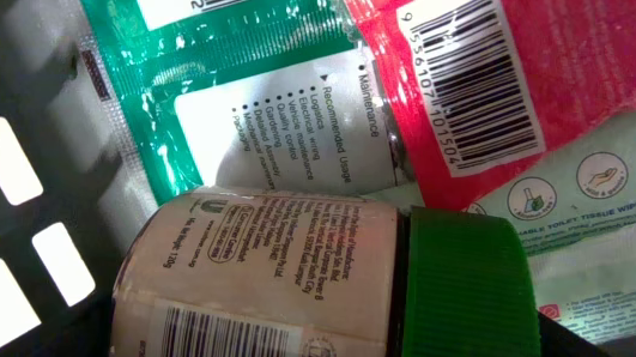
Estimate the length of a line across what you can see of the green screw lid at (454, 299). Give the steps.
True size ≈ 2.3 cm
Opposite edges: (406, 299), (534, 299)
Apparent size = 534 - 406 = 128 px
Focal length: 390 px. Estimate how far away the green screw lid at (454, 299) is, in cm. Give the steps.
Distance from the camera = focal length * true size / apparent size = 390 * 2.3 / 128 = 7.0 cm
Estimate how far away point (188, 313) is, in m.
0.07
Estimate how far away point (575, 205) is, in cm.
11.0
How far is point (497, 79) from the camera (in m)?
0.09
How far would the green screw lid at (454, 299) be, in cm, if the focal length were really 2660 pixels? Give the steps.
Distance from the camera = focal length * true size / apparent size = 2660 * 2.3 / 128 = 47.8 cm
